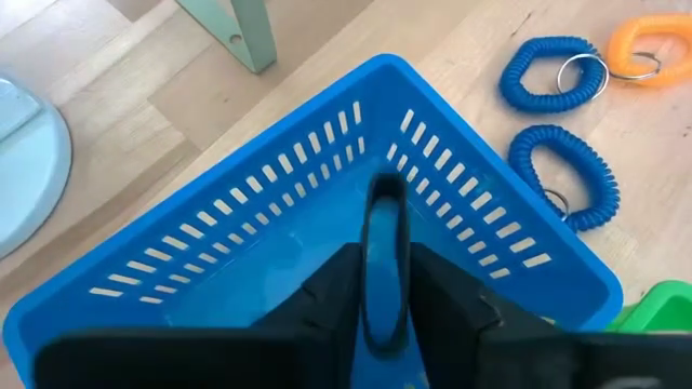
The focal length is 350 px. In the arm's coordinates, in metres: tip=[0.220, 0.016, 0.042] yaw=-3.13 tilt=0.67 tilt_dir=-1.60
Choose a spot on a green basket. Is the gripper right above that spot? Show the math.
Green basket: at (662, 313)
Spot straight below the gripper: (368, 276)
Gap right in the picture ≈ 0.084 m
Gap up in the picture ≈ -0.018 m
Picture right, in the arm's axes = (cos(yaw), sin(yaw)) = (cos(-3.13), sin(-3.13)) = (-1.000, -0.012)
Picture up, in the arm's axes = (-sin(yaw), cos(yaw)) = (0.012, -1.000)
Move = gap right × picture right + gap up × picture up = 0.084 × (-1.000, -0.012) + (-0.018) × (0.012, -1.000) = (-0.084, 0.017) m
Target = tip + move = (0.220, 0.016) + (-0.084, 0.017) = (0.136, 0.033) m
Length of the move = √((-0.084)² + 0.017²) = 0.086 m
Lined up (within 0.02 m)? 0.086 ≥ 0.02, so no
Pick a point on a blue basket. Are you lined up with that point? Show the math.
Blue basket: at (200, 266)
Spot straight below the gripper: (368, 276)
Gap right in the picture ≈ -0.072 m
Gap up in the picture ≈ 0.003 m
Picture right, in the arm's axes = (cos(yaw), sin(yaw)) = (cos(-3.13), sin(-3.13)) = (-1.000, -0.012)
Picture up, in the arm's axes = (-sin(yaw), cos(yaw)) = (0.012, -1.000)
Move = gap right × picture right + gap up × picture up = -0.072 × (-1.000, -0.012) + 0.003 × (0.012, -1.000) = (0.072, -0.002) m
Target = tip + move = (0.220, 0.016) + (0.072, -0.002) = (0.292, 0.014) m
Length of the move = √(0.072² + (-0.002)²) = 0.072 m
Lined up (within 0.02 m)? 0.072 ≥ 0.02, so no
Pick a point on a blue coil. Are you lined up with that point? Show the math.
Blue coil: at (548, 135)
Spot straight below the gripper: (368, 276)
Gap right in the picture ≈ 0.090 m
Gap up in the picture ≈ 0.066 m
Picture right, in the arm's axes = (cos(yaw), sin(yaw)) = (cos(-3.13), sin(-3.13)) = (-1.000, -0.012)
Picture up, in the arm's axes = (-sin(yaw), cos(yaw)) = (0.012, -1.000)
Move = gap right × picture right + gap up × picture up = 0.090 × (-1.000, -0.012) + 0.066 × (0.012, -1.000) = (-0.089, -0.067) m
Target = tip + move = (0.220, 0.016) + (-0.089, -0.067) = (0.131, -0.051) m
Length of the move = √((-0.089)² + (-0.067)²) = 0.111 m
Lined up (within 0.02 m)? 0.111 ≥ 0.02, so no
